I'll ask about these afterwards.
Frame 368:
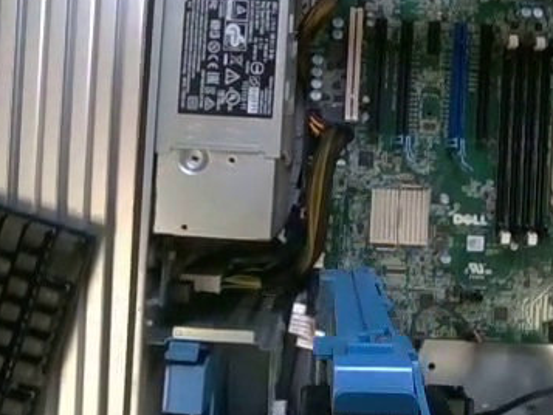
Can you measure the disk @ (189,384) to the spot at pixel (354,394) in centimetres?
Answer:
24.7
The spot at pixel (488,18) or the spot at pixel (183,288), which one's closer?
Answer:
spot at pixel (183,288)
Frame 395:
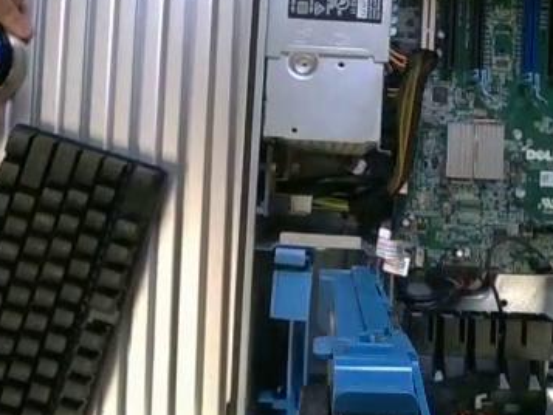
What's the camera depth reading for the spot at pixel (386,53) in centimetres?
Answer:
32.1
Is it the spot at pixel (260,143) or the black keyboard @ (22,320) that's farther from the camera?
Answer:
black keyboard @ (22,320)
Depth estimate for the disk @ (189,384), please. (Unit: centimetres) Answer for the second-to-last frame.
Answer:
34.3
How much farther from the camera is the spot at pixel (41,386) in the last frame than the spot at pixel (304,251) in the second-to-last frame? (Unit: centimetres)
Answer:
7.4
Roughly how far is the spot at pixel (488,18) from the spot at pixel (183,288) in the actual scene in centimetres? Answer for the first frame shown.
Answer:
30.9
